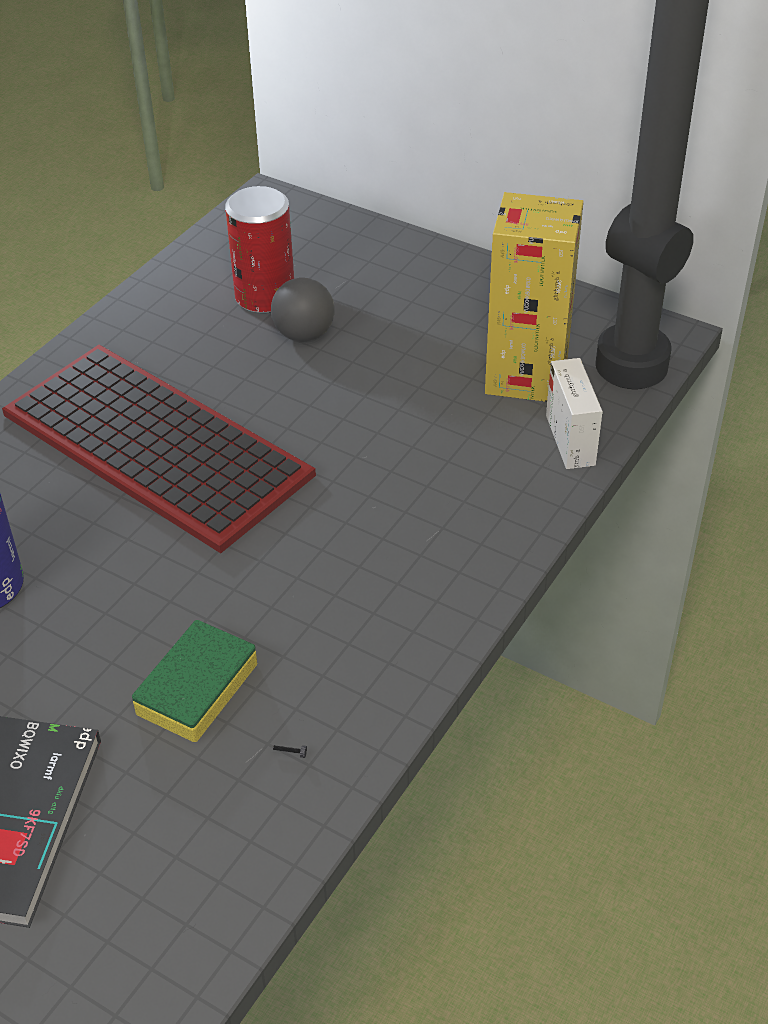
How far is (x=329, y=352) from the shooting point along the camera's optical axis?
1.48 m

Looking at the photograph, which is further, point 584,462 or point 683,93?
point 584,462

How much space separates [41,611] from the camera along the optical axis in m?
1.23

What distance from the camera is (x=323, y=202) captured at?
1.68 meters

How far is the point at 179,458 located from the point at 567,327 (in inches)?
15.48

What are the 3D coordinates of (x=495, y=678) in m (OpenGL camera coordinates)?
(0.165, -0.246, -2.083)

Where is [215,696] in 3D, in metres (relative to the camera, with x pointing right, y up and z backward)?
(-0.135, -0.148, -1.131)

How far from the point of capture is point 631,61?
1383mm

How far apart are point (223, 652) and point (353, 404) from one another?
1.166 feet

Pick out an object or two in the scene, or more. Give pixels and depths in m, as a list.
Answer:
- box (573,413): 1.299 m
- sponge (195,680): 1.142 m

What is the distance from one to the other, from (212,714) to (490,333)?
1.562ft

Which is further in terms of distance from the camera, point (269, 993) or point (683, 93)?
point (269, 993)

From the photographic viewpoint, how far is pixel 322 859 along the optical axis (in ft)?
3.46

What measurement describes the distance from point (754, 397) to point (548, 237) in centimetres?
134.0

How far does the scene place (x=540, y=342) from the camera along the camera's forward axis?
1.37 metres

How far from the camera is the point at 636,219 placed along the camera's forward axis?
131.1 centimetres

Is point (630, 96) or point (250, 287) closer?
point (630, 96)

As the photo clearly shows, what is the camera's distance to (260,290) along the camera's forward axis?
150.0 cm
